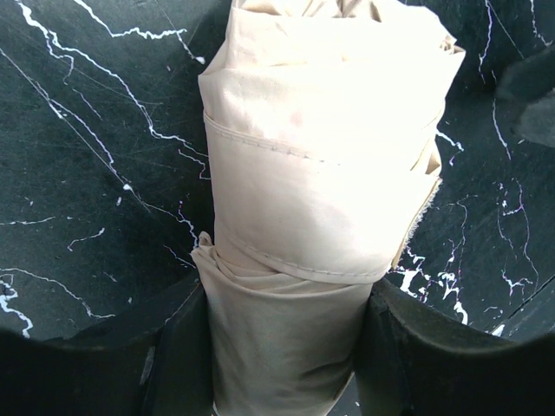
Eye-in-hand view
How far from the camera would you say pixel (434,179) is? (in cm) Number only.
9.9
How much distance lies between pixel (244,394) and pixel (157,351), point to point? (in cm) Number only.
4.9
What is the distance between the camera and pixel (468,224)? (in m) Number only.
0.205
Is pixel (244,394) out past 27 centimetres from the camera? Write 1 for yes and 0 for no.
0
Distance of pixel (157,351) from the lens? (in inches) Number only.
2.7
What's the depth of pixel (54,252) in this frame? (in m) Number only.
0.124
